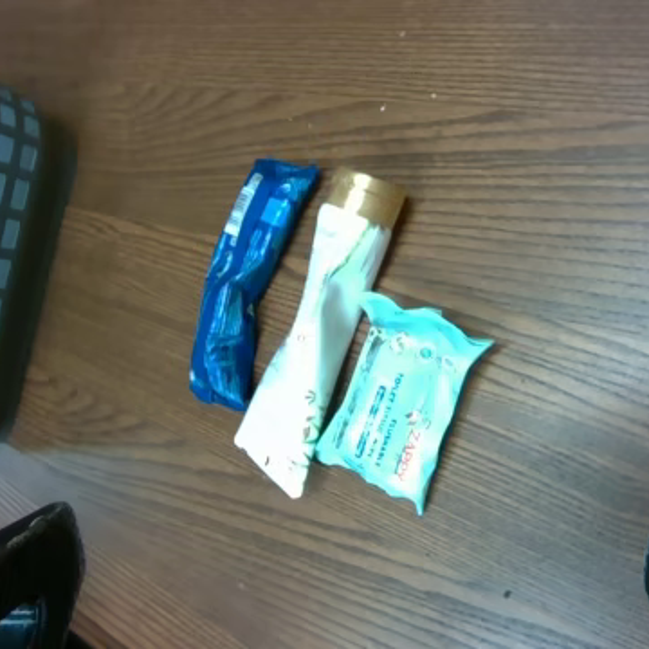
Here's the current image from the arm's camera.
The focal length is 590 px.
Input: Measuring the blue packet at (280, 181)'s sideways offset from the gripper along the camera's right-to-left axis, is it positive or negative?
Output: Positive.
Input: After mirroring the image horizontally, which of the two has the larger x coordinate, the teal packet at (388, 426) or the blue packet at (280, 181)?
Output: The blue packet.
